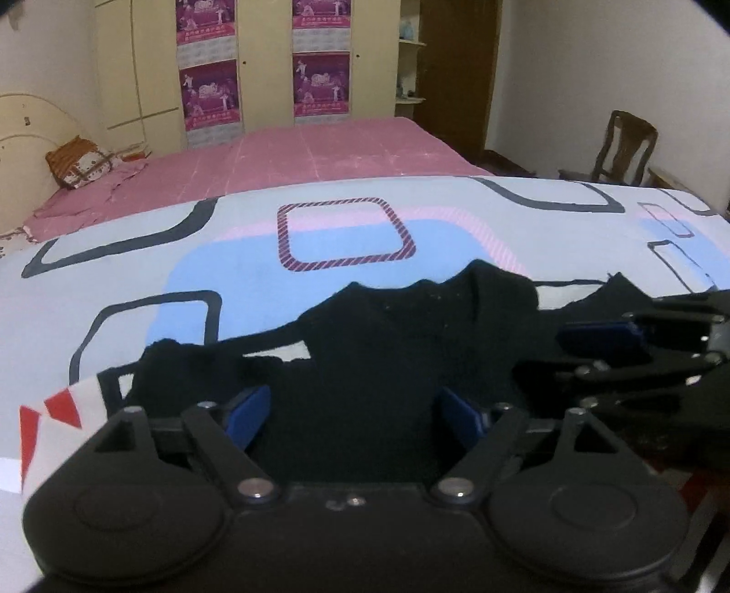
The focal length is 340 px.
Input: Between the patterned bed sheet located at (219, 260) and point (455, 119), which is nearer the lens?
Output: patterned bed sheet located at (219, 260)
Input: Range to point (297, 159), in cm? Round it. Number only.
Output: 113
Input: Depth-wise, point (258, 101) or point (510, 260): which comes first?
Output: point (510, 260)
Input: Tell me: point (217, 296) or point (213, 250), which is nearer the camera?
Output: point (217, 296)
